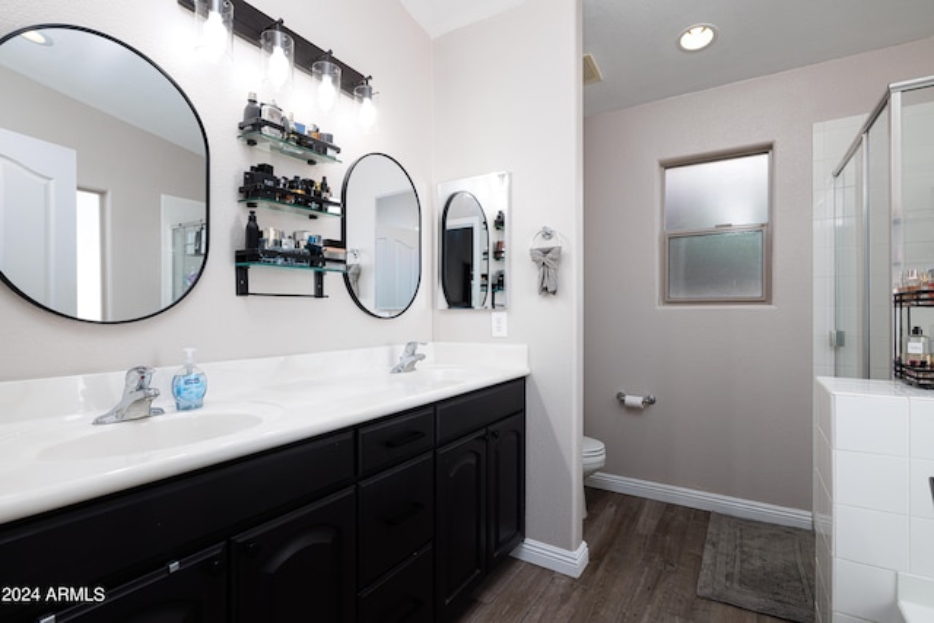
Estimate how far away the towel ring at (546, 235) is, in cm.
202.0
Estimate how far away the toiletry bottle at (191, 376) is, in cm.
120.5
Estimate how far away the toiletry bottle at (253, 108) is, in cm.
145.4
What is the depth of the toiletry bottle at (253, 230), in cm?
146.1
